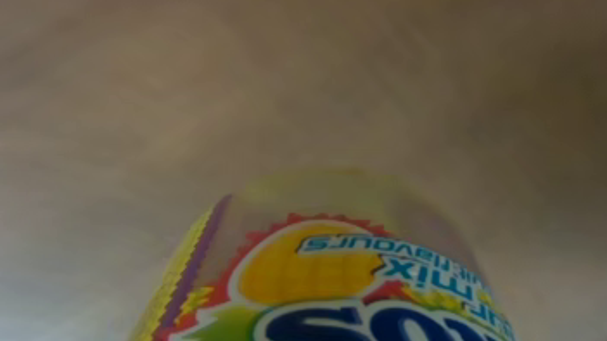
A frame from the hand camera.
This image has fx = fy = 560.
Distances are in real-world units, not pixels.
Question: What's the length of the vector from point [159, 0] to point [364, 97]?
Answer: 9.5 centimeters

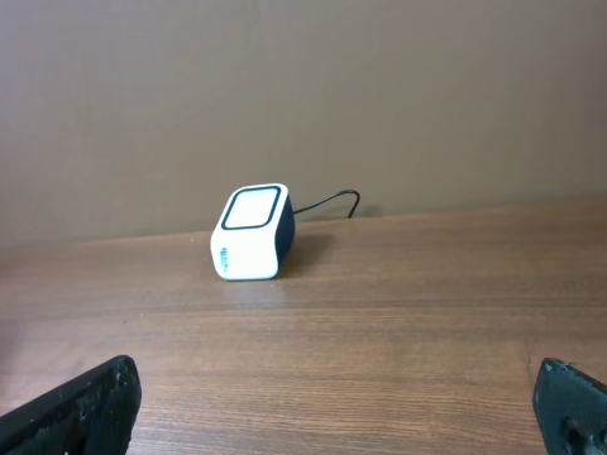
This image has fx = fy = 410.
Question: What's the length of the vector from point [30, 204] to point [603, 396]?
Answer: 95.2 centimeters

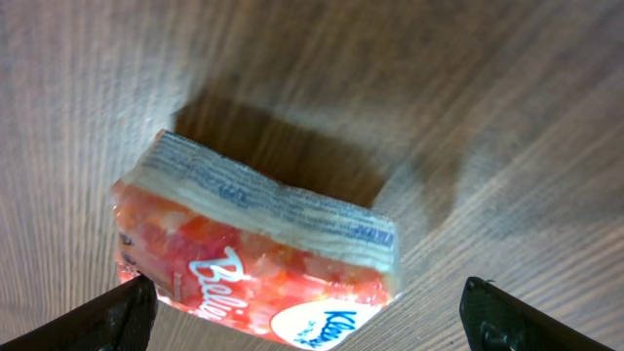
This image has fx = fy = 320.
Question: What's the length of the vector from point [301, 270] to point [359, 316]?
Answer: 2.0 centimeters

